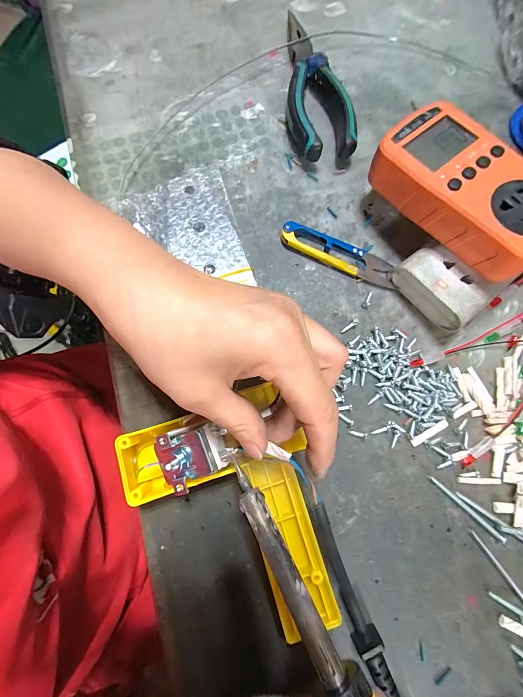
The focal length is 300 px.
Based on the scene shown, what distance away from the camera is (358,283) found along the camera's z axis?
0.24m

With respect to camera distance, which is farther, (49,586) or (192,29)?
(192,29)

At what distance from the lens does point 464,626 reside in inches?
7.87

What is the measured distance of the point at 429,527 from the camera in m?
0.21

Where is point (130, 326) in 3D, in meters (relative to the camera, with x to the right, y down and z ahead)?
(-0.056, -0.009, 0.127)

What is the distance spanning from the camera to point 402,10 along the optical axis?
29.8 cm

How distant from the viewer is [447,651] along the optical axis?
19.5cm

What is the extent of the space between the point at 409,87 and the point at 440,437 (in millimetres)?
314

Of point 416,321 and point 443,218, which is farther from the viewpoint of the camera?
point 416,321

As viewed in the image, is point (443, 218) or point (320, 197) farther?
point (320, 197)

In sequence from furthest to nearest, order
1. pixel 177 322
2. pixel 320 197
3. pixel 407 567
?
pixel 320 197 → pixel 407 567 → pixel 177 322

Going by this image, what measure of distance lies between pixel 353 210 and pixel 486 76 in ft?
0.66

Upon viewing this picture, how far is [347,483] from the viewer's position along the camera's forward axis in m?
0.21

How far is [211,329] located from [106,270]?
5.4 cm

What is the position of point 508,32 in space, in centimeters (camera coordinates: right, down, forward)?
(23.0, -29.5, 28.1)

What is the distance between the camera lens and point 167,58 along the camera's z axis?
27.5 cm

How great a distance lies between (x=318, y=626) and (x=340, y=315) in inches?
7.33

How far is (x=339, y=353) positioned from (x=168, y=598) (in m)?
0.19

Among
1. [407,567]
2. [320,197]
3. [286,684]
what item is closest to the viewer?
[286,684]

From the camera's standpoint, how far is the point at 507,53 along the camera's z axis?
0.924ft

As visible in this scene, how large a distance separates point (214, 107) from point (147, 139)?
67 millimetres

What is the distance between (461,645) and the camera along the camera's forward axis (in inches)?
7.75

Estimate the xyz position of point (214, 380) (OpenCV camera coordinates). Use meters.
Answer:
(-0.021, 0.015, 0.136)
